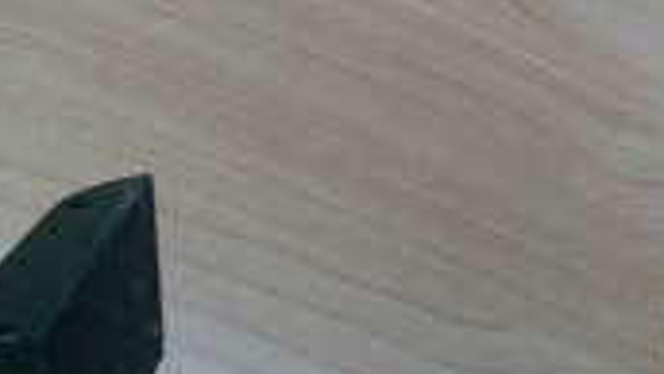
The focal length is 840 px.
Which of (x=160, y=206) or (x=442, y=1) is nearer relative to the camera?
(x=160, y=206)

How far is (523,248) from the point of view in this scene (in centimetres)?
18.4

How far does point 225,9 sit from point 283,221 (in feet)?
0.198

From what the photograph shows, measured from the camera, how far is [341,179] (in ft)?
0.613

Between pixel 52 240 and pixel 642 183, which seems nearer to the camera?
pixel 52 240

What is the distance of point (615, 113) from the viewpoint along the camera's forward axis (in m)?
0.208

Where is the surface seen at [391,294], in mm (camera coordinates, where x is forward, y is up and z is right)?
(174, -22, 13)

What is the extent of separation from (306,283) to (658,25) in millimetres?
126

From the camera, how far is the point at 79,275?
2.91 inches

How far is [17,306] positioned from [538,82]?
16.5 cm

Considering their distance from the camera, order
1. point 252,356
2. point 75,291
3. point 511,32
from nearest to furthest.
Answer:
point 75,291
point 252,356
point 511,32

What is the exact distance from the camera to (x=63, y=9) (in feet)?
0.656

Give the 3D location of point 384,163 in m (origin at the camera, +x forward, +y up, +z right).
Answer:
(0.191, 0.005, 0.012)

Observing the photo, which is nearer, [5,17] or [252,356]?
[252,356]

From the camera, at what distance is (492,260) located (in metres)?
0.182

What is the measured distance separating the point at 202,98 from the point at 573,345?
0.098 m

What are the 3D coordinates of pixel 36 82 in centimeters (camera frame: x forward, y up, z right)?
(18.8, 2.3, -6.6)

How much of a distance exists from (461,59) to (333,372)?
8.8cm

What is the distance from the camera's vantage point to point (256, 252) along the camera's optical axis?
0.175m

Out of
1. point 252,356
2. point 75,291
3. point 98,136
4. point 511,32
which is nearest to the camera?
point 75,291

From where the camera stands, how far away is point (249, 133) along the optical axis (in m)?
0.189

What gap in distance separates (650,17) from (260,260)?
13.1 centimetres

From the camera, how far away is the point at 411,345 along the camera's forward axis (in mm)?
169
